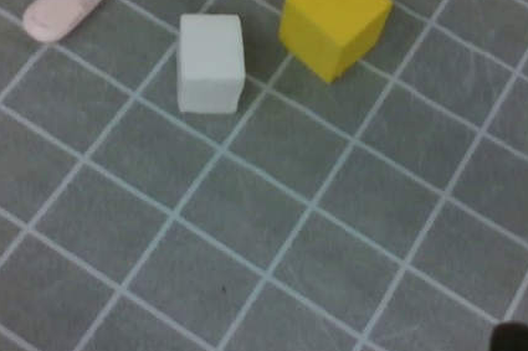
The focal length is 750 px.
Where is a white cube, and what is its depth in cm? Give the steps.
Pixel: (211, 65)
Edge pixels: (211, 15), (211, 113)
Size in the image = 113 − 15 = 98 px
Physical size ≈ 4.5 cm
Distance = focal length × physical size ÷ size in the image = 750 × 4.5 ÷ 98 = 34.4 cm
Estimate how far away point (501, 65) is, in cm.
38.5
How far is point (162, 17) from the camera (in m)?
0.373
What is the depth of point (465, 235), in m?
0.349
